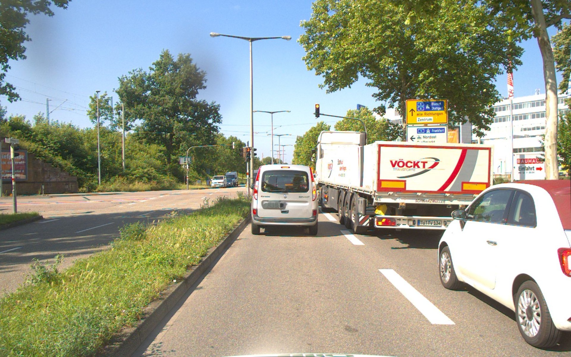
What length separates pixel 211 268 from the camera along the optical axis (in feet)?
26.4

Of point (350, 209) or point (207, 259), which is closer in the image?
point (207, 259)

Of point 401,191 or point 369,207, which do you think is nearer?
point 401,191

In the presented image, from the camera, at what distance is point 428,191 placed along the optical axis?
1015 centimetres

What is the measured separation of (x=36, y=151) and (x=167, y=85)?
31.5 meters

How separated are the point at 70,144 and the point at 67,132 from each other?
2057mm

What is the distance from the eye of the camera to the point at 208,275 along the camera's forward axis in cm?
732

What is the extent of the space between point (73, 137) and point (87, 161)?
365 cm

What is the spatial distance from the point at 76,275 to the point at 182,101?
2851 inches

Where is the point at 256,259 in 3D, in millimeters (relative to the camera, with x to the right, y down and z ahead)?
(-629, 1472, 8867)

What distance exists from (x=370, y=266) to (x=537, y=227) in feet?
12.5

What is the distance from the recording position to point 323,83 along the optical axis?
84.3ft

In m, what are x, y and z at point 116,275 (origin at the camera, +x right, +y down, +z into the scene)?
(-2.20, 1.20, 6.06)

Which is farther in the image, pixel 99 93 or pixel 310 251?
pixel 99 93

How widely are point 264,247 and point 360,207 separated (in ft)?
10.3

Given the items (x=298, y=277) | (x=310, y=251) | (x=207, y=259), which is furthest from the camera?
(x=310, y=251)

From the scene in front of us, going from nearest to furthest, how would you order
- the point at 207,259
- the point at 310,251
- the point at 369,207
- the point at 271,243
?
the point at 207,259
the point at 310,251
the point at 271,243
the point at 369,207

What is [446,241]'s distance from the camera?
277 inches

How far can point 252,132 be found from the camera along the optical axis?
3160 centimetres

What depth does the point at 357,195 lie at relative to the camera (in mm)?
12890

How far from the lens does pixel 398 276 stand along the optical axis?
24.2 ft

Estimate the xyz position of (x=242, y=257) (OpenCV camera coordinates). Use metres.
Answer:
(-0.89, 1.46, 8.95)

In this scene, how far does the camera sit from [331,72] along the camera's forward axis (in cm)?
2559
